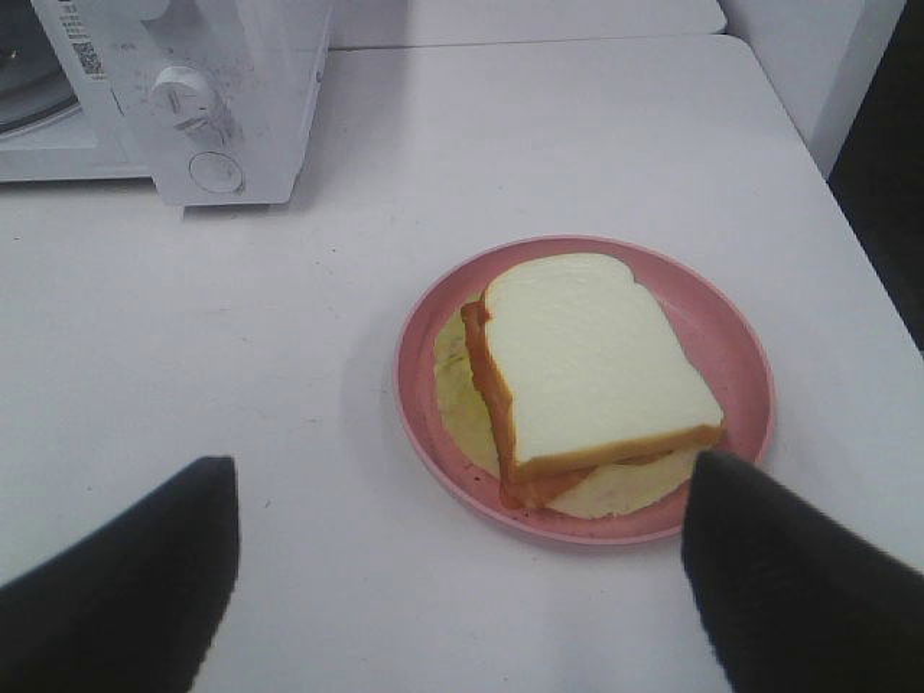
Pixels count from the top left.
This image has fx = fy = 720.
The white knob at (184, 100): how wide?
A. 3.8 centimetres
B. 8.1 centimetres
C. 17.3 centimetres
A.
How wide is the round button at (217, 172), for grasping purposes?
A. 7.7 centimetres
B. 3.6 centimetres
B.
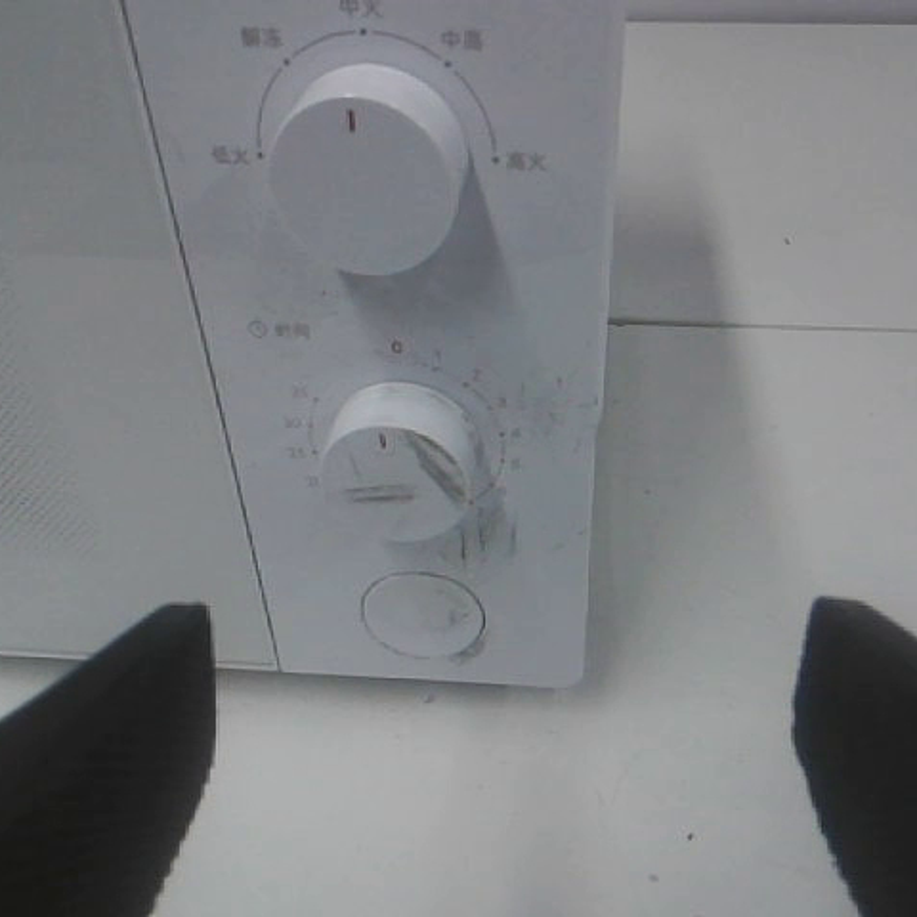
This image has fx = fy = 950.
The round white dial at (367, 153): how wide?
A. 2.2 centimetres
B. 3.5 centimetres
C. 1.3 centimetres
B.
